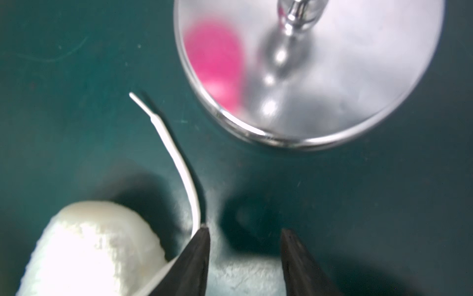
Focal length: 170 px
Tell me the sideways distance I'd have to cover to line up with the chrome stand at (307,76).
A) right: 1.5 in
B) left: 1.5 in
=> A
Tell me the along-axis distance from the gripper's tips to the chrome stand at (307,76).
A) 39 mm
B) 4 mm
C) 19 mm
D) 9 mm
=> A
